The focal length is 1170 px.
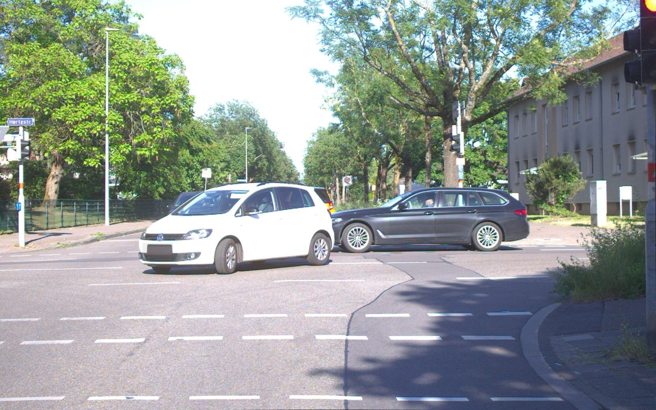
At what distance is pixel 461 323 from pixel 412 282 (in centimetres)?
552

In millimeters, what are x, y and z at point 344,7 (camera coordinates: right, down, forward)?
(621, -6381, 38906)

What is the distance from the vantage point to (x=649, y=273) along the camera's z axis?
14.0 metres

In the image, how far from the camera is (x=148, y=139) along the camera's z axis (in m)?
53.0

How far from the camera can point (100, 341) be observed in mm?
11358

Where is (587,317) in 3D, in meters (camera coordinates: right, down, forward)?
(2.87, 1.27, 12.86)

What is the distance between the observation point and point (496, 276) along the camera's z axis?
19.4 metres

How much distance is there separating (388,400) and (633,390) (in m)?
1.83

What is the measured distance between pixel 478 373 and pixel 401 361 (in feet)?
2.81

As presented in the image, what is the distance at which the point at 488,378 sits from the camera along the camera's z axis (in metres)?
9.26

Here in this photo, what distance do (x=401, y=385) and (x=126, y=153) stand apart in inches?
1751

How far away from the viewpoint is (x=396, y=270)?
67.5 feet

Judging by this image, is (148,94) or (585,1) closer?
(585,1)

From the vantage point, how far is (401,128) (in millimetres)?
65426

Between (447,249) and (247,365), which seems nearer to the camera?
(247,365)

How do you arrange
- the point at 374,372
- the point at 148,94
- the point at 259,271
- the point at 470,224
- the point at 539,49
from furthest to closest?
the point at 148,94 → the point at 539,49 → the point at 470,224 → the point at 259,271 → the point at 374,372

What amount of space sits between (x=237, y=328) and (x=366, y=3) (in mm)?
29495

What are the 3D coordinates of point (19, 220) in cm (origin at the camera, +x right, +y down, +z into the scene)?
(-956, 61, 3655)

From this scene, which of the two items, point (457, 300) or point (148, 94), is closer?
point (457, 300)

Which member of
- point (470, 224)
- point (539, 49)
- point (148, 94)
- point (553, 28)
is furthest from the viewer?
point (148, 94)

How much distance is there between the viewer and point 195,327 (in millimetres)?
12423

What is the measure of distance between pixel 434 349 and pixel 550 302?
14.2 feet

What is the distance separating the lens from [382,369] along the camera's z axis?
9.65 meters
